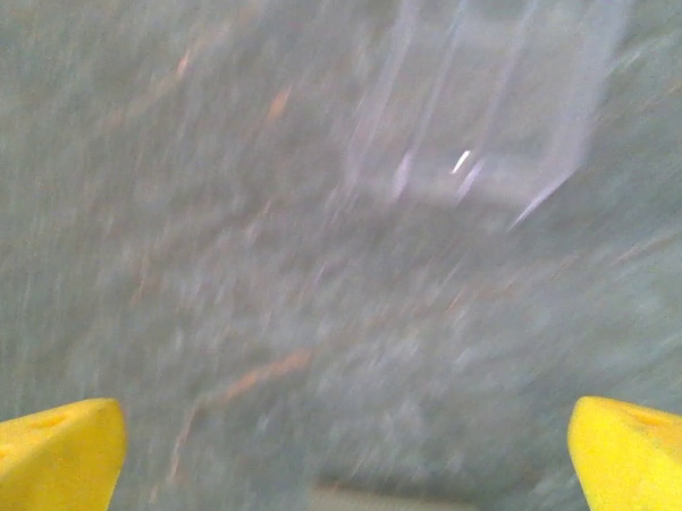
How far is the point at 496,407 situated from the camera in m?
0.193

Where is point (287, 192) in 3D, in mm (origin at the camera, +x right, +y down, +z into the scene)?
(-33, -39, 273)

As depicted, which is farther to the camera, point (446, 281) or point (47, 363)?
point (47, 363)

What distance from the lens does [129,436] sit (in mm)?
270

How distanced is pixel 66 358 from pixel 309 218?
8.09 inches

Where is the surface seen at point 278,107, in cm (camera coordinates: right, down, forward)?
(-4.2, -10.0, 29.7)

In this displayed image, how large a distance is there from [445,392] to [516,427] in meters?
0.033

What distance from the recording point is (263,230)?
0.273 metres

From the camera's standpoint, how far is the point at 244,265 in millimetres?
271

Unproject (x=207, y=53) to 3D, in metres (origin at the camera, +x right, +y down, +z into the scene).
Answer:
(-0.105, -0.158, 0.345)

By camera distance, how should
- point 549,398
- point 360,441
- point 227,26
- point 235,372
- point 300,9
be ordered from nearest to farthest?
1. point 549,398
2. point 360,441
3. point 235,372
4. point 300,9
5. point 227,26

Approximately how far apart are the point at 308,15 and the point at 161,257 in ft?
0.650

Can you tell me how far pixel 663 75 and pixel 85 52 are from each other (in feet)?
1.523

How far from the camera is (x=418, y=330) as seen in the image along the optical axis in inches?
8.52

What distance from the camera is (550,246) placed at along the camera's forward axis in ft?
0.662

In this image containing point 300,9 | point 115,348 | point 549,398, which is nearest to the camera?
point 549,398

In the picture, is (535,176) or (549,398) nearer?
(549,398)

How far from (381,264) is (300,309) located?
0.172 feet

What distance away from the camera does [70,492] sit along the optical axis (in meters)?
0.078

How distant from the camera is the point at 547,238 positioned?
204 mm

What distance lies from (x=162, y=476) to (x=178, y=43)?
323 mm

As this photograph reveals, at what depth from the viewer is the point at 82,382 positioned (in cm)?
30.0

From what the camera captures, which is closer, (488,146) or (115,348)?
(488,146)
